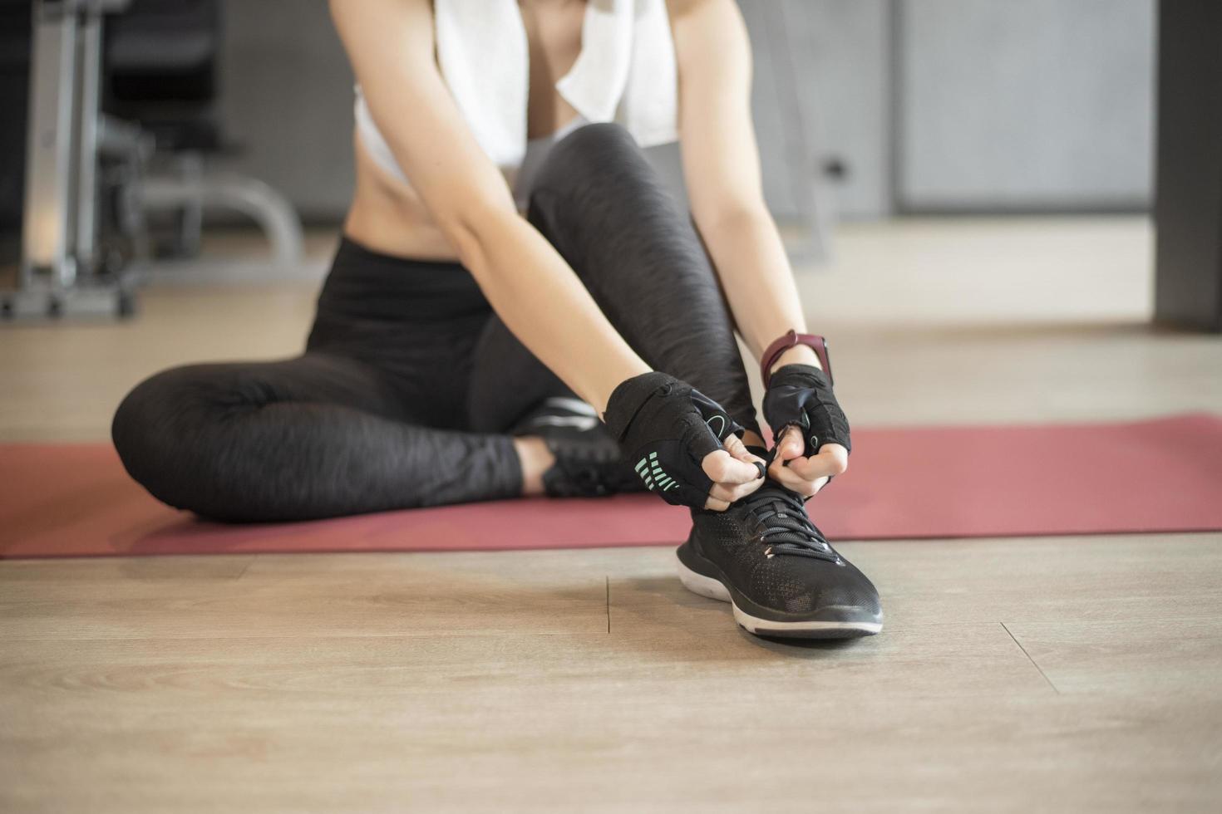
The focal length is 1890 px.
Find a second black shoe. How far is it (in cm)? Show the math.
Location: (777, 569)
Edges: (692, 522), (880, 625)
Span in the image = √((880 - 692)² + (625 - 522)²) = 214 px
Actual span ≈ 17.9 cm
Depth = focal length × actual span / span in the image = 1890 × 17.9 / 214 = 158.1 cm
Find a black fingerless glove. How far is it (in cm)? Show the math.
Location: (668, 434)
Edges: (632, 377), (707, 497)
Span in the image = √((707 - 632)² + (497 - 377)²) = 142 px
Actual span ≈ 11.7 cm
Depth = focal length × actual span / span in the image = 1890 × 11.7 / 142 = 155.7 cm
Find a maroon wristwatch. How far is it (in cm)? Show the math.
Location: (792, 343)
Edges: (761, 358), (826, 349)
Span in the image = √((826 - 761)² + (358 - 349)²) = 66 px
Actual span ≈ 6.0 cm
Depth = focal length × actual span / span in the image = 1890 × 6.0 / 66 = 171.8 cm
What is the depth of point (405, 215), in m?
2.062
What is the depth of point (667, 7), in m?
2.004
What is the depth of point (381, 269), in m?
2.073
